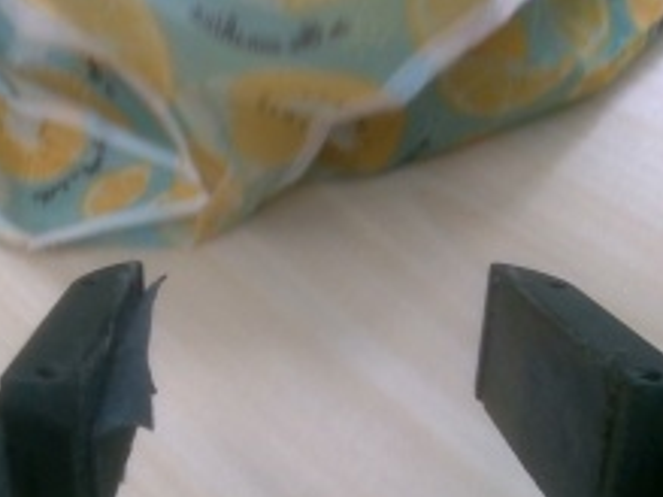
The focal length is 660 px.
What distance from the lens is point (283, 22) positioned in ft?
0.540

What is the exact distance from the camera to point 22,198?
0.214 metres

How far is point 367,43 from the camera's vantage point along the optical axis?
0.565ft

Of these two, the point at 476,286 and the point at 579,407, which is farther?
the point at 476,286

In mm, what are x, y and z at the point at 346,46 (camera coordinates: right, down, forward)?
(3, -51, 171)

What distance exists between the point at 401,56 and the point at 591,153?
0.320 feet

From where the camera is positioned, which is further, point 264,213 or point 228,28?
point 264,213

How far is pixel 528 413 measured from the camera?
0.302 feet

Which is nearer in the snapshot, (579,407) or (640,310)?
(579,407)

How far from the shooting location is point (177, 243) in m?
0.210

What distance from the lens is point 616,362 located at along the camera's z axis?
0.075 metres

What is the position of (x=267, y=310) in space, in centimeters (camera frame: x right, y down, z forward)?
(-2.0, 1.9, 19.9)

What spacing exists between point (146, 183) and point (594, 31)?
0.547 ft

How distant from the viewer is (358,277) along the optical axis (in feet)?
0.681

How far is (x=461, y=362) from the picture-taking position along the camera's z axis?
19.5cm

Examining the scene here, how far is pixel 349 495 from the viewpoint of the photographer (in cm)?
17.2

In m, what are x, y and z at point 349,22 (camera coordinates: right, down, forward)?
(0.004, -0.057, 0.168)

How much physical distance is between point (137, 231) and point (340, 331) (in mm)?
74

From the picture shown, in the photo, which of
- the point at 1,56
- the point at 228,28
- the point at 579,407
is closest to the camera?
the point at 579,407

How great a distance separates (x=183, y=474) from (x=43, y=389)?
0.115m

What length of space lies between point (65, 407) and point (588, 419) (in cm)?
5.8

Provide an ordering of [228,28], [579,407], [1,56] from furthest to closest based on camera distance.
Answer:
[1,56]
[228,28]
[579,407]

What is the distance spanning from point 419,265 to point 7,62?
0.156 metres
